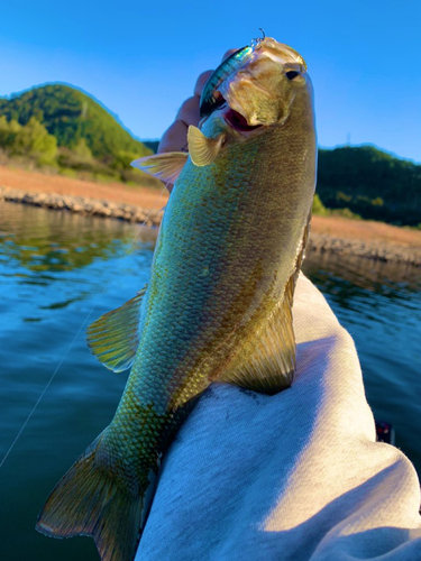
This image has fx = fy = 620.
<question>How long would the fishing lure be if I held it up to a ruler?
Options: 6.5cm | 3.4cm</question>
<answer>6.5cm</answer>
